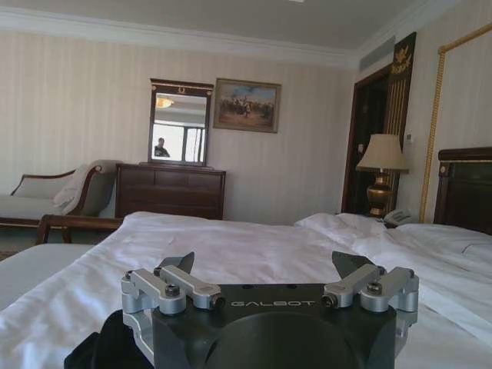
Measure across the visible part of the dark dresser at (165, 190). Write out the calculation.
Physical size ≈ 114.8 cm
Edges: (116, 189), (224, 192)
Size in pixels = √((224 − 116)² + (192 − 189)²) = 108 px
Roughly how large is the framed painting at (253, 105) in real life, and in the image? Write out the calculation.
Physical size ≈ 78.4 cm
Edges: (215, 102), (278, 108)
Size in pixels = √((278 − 215)² + (108 − 102)²) = 63 px
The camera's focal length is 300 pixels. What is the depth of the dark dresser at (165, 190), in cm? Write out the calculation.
Depth = focal length × physical size / size in pixels = 300 × 114.8 / 108 = 318.9 cm
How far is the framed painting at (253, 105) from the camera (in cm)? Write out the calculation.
Depth = focal length × physical size / size in pixels = 300 × 78.4 / 63 = 373.3 cm
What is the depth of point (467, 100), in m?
2.072
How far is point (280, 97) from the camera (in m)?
3.794
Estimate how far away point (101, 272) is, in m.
0.919
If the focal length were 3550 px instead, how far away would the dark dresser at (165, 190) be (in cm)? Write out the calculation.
Depth = focal length × physical size / size in pixels = 3550 × 114.8 / 108 = 3773.5 cm
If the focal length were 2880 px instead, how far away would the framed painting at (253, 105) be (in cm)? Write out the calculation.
Depth = focal length × physical size / size in pixels = 2880 × 78.4 / 63 = 3584.0 cm
